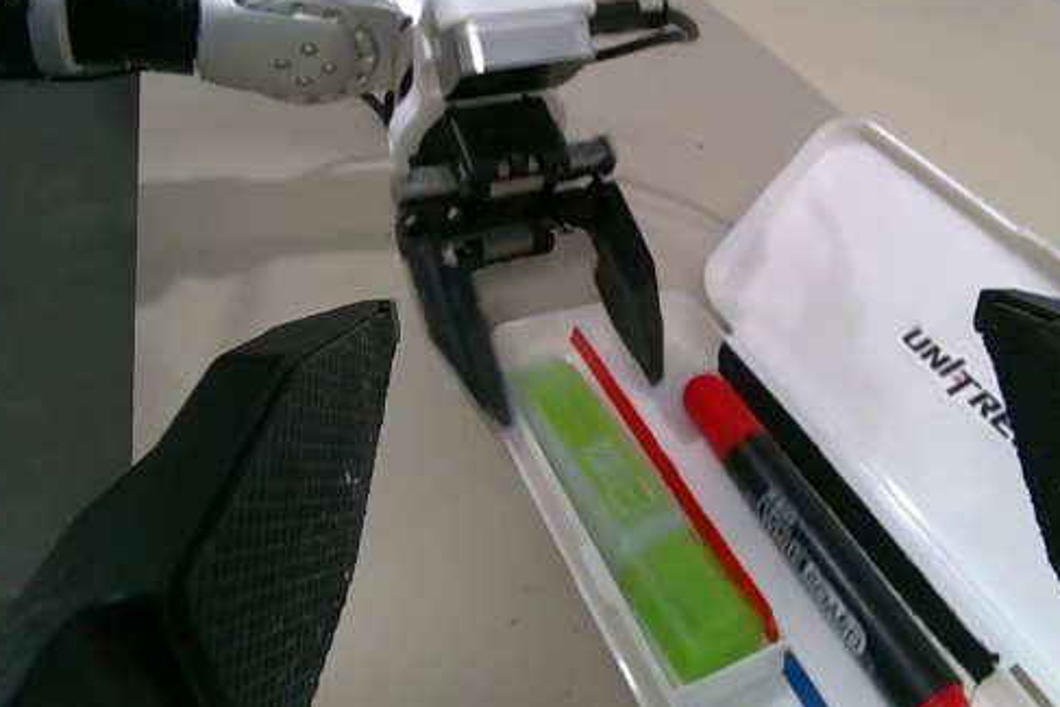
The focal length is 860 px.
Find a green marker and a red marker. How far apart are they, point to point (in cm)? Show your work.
Green marker: at (699, 621), depth ≈ 23.0 cm
Red marker: at (839, 577), depth ≈ 24.7 cm
Gap across the image ≈ 4.2 cm
Depth gap = 24.7 - 23.0 = 1.7 cm
Total distance = √(gap across the image² + depth gap²) = √(4.2² + 1.7²) = 4.5 cm
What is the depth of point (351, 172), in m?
0.404
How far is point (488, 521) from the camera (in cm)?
26.3
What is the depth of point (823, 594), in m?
0.248
